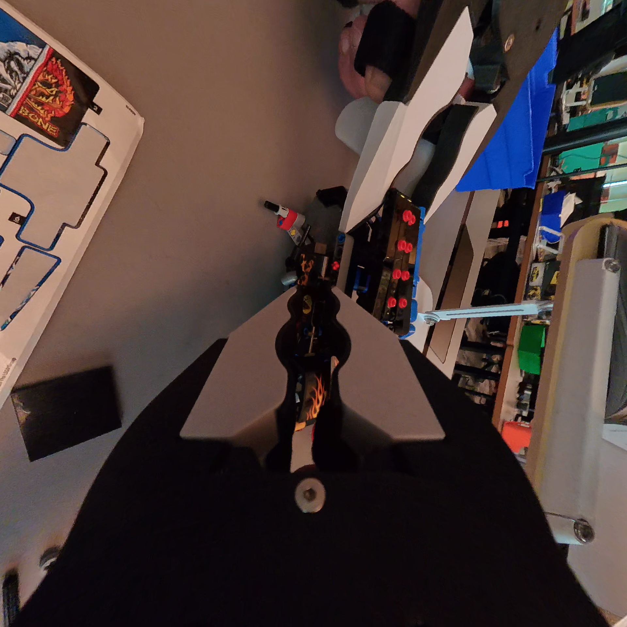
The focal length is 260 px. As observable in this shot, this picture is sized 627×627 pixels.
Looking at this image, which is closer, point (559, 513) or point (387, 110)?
point (387, 110)

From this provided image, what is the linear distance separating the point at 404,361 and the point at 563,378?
19.7cm

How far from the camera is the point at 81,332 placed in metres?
0.121

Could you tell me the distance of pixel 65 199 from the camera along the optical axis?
112 millimetres

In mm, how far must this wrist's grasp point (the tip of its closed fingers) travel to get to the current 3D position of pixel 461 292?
477

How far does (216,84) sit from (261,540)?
0.679 ft

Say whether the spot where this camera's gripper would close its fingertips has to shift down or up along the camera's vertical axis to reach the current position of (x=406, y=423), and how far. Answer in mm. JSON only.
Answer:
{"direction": "down", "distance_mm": 43}

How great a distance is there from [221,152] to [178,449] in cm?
16.3

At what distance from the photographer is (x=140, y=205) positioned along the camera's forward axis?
0.433ft

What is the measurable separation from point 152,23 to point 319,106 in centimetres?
11.9

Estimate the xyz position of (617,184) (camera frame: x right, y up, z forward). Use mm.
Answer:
(4978, 2113, 4314)

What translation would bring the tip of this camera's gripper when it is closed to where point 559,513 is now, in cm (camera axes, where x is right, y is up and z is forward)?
(15.4, -14.0, 1.2)

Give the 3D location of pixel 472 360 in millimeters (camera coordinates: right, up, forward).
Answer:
(1993, -584, 3301)

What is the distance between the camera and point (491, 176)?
15.38 inches

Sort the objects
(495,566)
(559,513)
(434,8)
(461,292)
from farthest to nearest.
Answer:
(461,292) → (559,513) → (434,8) → (495,566)

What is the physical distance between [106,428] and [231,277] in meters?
0.102

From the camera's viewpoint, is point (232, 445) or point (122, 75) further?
point (122, 75)

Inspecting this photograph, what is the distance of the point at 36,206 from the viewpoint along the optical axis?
0.348 feet

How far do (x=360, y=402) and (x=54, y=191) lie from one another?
146 mm

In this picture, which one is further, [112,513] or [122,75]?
[122,75]

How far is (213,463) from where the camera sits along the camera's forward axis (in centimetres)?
5.8

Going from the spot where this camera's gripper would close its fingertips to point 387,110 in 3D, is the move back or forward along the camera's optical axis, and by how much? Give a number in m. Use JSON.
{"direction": "back", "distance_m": 0.028}

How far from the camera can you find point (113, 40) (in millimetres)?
118

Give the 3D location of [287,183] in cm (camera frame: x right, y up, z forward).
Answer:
(-1.9, 9.6, 19.5)

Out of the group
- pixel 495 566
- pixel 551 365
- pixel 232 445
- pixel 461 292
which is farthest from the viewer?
pixel 461 292

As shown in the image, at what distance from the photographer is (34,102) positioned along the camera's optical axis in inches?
4.04

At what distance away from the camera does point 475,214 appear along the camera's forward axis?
537 millimetres
